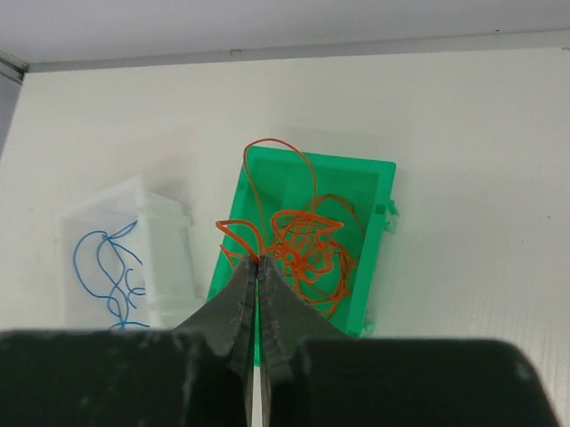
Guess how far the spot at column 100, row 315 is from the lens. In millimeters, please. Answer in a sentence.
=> The range from the camera to the spot at column 100, row 315 is 387 millimeters.
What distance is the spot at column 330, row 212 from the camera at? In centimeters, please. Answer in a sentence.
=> The spot at column 330, row 212 sits 34 centimeters from the camera.
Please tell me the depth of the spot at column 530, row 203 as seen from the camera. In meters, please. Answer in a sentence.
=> From the viewpoint of this photo, the spot at column 530, row 203 is 0.31 meters away.
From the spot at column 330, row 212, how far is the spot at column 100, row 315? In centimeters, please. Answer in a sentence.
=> The distance from the spot at column 330, row 212 to the spot at column 100, row 315 is 26 centimeters.
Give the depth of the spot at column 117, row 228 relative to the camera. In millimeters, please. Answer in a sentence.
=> Relative to the camera, the spot at column 117, row 228 sits at a depth of 419 millimeters.
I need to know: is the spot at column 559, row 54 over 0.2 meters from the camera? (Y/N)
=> Y.
